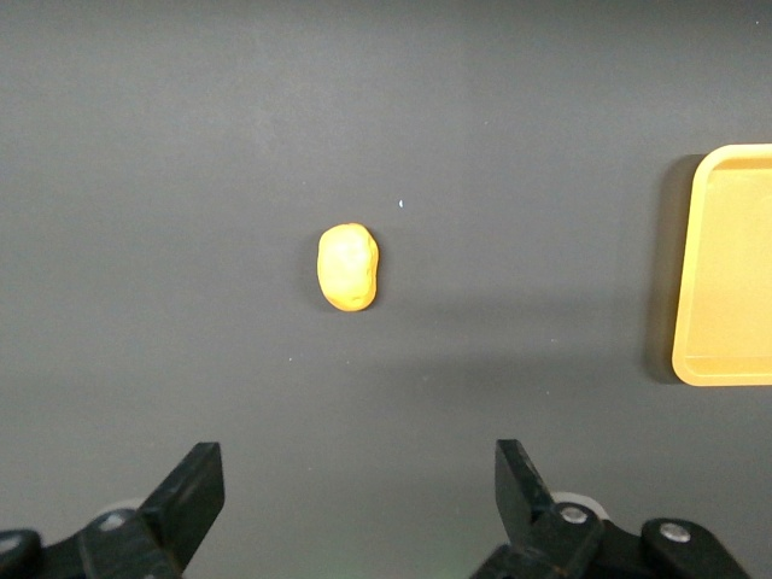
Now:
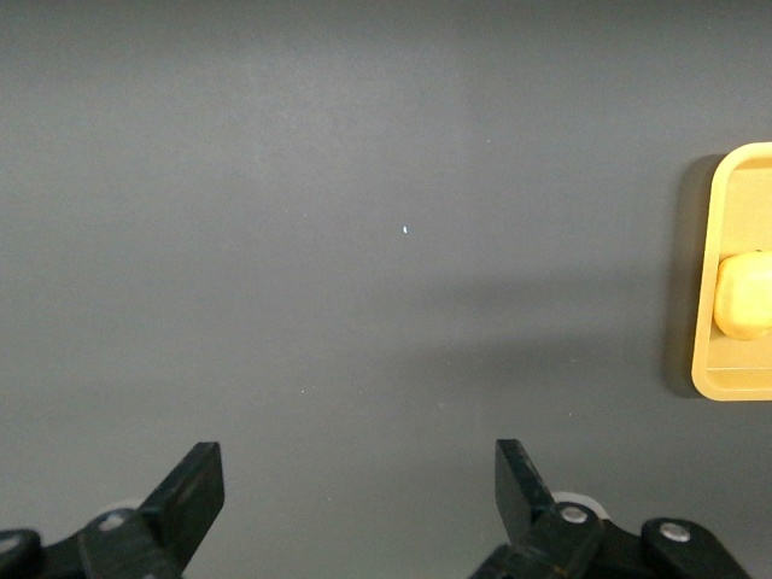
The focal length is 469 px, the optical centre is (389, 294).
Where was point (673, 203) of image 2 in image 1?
[659, 196]
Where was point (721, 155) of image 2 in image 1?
[702, 155]
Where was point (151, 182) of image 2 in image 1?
[149, 140]
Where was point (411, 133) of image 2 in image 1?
[414, 110]
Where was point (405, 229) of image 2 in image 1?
[401, 204]
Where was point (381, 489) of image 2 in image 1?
[361, 464]
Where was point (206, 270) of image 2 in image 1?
[199, 233]
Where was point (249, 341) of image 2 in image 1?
[237, 308]
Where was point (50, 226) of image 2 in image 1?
[39, 177]
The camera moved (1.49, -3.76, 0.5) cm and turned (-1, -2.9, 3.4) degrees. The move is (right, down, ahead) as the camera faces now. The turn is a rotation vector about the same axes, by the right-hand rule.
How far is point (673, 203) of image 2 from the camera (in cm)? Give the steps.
Same point in image 1: (659, 196)
Lens distortion: small
With the camera's turn undone = (659, 196) rotated by (1, 2.9, -3.4) degrees = (686, 167)
Disparity in y = 167 - 203 = -36 px
Pixels from centre = 167 - 294 = -127 px
Depth = (focal length × move down - pixels from centre × move ahead) / disparity = (469 × (-3.76) - (-127) × 0.5) / (-36) = (-1763.44 - (-63.5)) / (-36) = -1699.94 / (-36) = 47.2 cm
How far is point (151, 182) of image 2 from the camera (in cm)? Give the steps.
Same point in image 1: (149, 140)
Lens distortion: small
With the camera's turn undone = (149, 140) rotated by (1, 2.9, -3.4) degrees = (168, 148)
Disparity in y = 148 - 182 = -34 px
Pixels from centre = 148 - 294 = -146 px
Depth = (focal length × move down - pixels from centre × move ahead) / disparity = (469 × (-3.76) - (-146) × 0.5) / (-34) = (-1763.44 - (-73)) / (-34) = -1690.44 / (-34) = 49.7 cm
